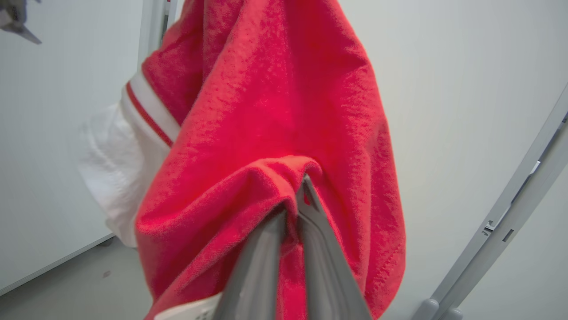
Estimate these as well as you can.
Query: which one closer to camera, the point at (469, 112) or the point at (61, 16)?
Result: point at (61, 16)
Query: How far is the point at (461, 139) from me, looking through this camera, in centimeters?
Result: 48.9
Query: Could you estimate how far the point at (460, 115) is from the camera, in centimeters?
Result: 48.0
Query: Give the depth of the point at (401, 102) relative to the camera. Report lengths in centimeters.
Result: 51.1
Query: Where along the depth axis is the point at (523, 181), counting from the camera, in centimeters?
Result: 47.1
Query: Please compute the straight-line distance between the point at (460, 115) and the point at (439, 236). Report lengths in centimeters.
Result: 30.4
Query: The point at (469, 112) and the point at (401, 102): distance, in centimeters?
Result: 14.6
